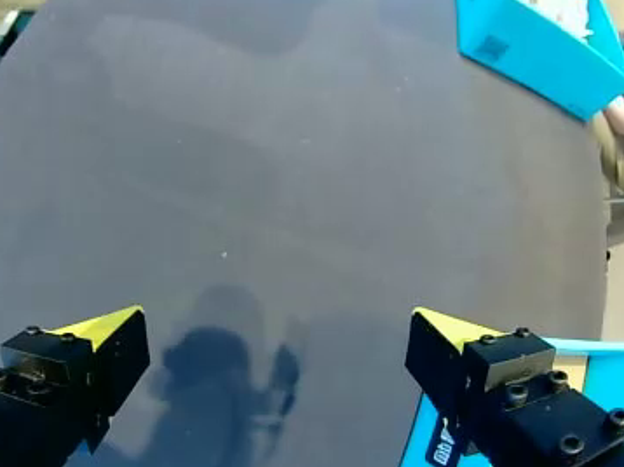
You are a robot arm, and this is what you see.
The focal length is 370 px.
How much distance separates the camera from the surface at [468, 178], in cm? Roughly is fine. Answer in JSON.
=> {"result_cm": 44}
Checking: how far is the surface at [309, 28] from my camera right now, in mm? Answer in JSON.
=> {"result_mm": 437}
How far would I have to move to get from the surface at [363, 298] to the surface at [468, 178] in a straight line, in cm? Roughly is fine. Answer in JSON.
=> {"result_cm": 21}
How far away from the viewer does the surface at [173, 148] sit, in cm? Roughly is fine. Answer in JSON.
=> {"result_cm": 37}
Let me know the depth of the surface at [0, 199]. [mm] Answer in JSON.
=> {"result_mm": 309}
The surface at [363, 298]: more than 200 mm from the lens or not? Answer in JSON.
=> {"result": true}
